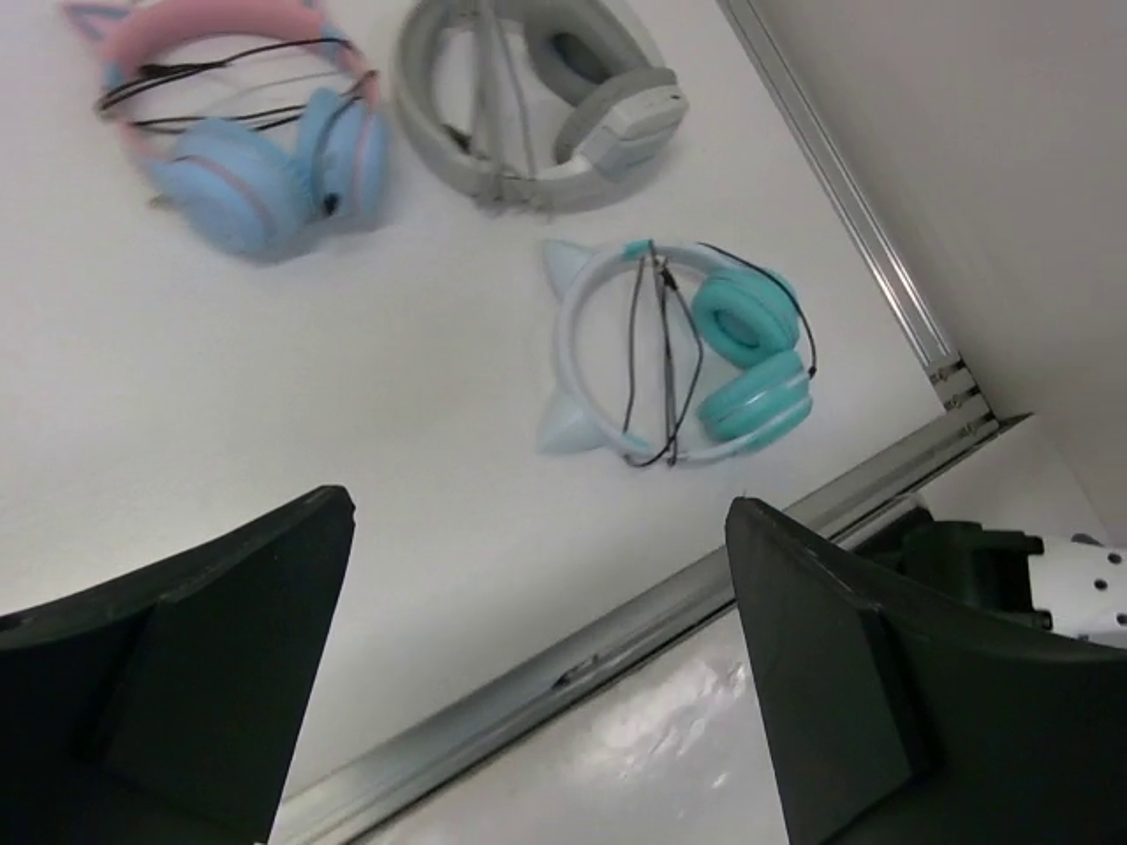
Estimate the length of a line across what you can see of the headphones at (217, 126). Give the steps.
Actual span ≈ 16.6 cm
Endpoints: (121, 130), (383, 120)
Span in the image = sqrt((383 - 121)^2 + (130 - 120)^2) = 262 px
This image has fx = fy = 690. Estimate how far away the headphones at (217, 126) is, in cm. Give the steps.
Distance from the camera = focal length * actual span / span in the image = 690 * 16.6 / 262 = 43.7 cm
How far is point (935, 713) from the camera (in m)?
0.065
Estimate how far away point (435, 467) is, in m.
0.479
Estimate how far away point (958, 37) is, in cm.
60.7
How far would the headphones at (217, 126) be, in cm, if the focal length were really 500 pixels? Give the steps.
Distance from the camera = focal length * actual span / span in the image = 500 * 16.6 / 262 = 31.7 cm
